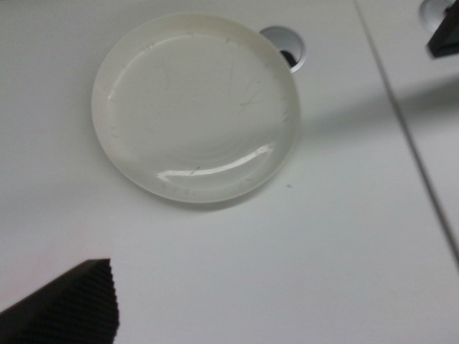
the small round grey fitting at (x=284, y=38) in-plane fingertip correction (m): 0.00 to the left; 0.05 up
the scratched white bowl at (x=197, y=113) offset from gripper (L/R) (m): 0.08 to the left
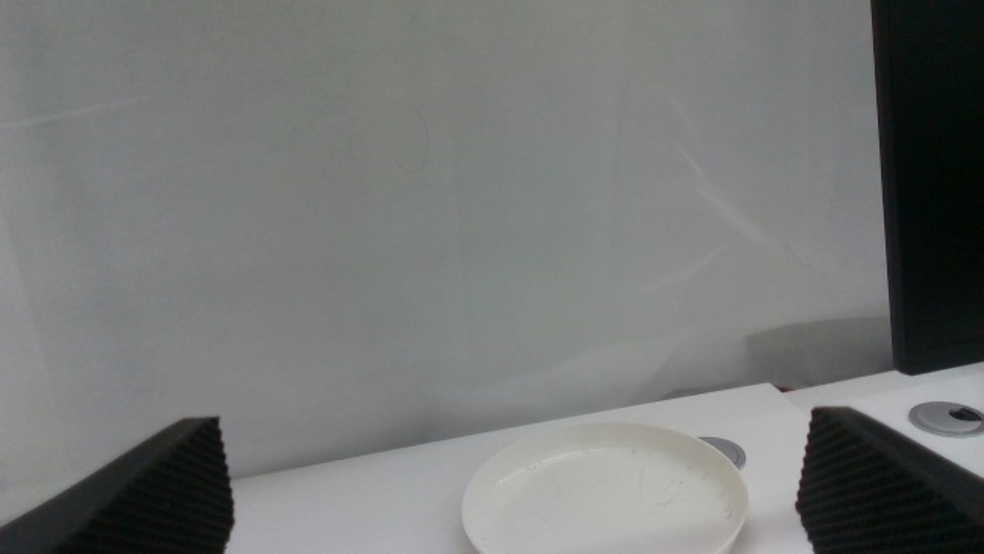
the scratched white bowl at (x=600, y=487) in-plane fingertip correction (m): 0.07 to the right; 0.24 down
